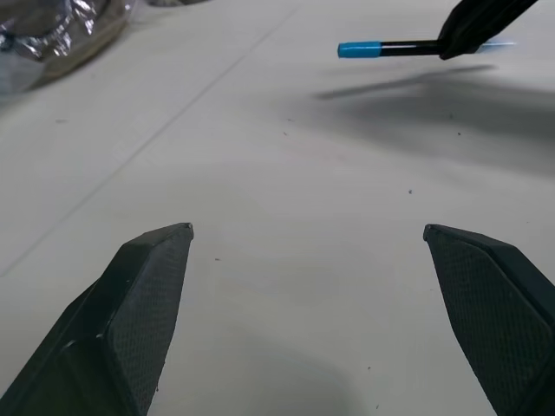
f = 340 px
[request] Okay, the spot at (500, 256) versus the cap located at (358, 50): which one's closer to the camera? Answer in JSON.
[reply] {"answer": "spot at (500, 256)"}
[request] Okay, the spot at (150, 258) versus the spot at (277, 31): which one's closer to the camera? Answer in JSON.
[reply] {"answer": "spot at (150, 258)"}
[request] Okay, the spot at (160, 155) versus the spot at (147, 335): which one's closer to the camera? Answer in JSON.
[reply] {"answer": "spot at (147, 335)"}
[request] Is the spot at (479, 276) less than 0.04 m from the camera? Answer in JSON.
[reply] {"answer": false}
[request] Estimate how far from the lens the spot at (172, 266) is. Report lengths in m. Answer in JSON.
[reply] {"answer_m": 0.086}
[request] How much distance lies between the spot at (479, 276) and the cap located at (358, 50), point to point? Report lengths in m. Answer in JSON.
[reply] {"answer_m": 0.238}
